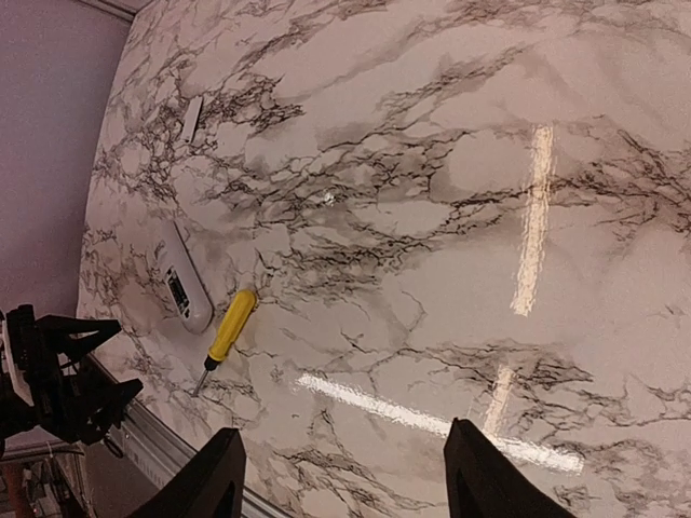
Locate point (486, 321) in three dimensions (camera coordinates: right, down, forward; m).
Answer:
(0.097, 0.042, 0.226)

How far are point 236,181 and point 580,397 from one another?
1.142 feet

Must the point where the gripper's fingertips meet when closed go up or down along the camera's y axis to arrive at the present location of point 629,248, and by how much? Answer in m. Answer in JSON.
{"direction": "up", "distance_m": 0.056}

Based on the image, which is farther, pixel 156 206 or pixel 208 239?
pixel 156 206

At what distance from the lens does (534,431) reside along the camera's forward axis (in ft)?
0.658

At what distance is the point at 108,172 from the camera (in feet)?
1.856

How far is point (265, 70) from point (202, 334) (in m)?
0.289

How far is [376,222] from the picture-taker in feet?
0.898

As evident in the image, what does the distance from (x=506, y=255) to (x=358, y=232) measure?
0.364 feet

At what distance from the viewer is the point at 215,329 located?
36.9 centimetres

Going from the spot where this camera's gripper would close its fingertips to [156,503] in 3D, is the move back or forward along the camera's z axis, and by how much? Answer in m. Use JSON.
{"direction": "back", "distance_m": 0.039}

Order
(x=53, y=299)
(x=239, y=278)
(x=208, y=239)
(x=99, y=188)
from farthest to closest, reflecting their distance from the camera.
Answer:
1. (x=53, y=299)
2. (x=99, y=188)
3. (x=208, y=239)
4. (x=239, y=278)

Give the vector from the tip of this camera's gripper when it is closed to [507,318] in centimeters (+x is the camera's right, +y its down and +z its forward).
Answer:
(10.7, -1.1, 12.4)

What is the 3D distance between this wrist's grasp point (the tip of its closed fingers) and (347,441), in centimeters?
20.8

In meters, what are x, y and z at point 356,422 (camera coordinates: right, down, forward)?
(0.016, 0.131, 0.273)

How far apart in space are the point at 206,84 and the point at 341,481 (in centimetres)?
45.6

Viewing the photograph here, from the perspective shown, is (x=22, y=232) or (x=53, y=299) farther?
(x=53, y=299)

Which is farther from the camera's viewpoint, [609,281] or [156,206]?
[156,206]

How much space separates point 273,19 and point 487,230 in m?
0.323

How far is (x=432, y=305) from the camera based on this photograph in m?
0.247

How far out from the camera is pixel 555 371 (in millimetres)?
198

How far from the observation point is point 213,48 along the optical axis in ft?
1.351

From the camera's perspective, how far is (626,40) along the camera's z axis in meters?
0.171

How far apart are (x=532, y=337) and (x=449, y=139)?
0.473ft

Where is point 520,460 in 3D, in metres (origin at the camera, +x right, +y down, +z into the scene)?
(0.124, 0.137, 0.203)

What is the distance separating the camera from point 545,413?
0.651 feet

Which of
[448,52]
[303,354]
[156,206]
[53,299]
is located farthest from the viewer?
[53,299]
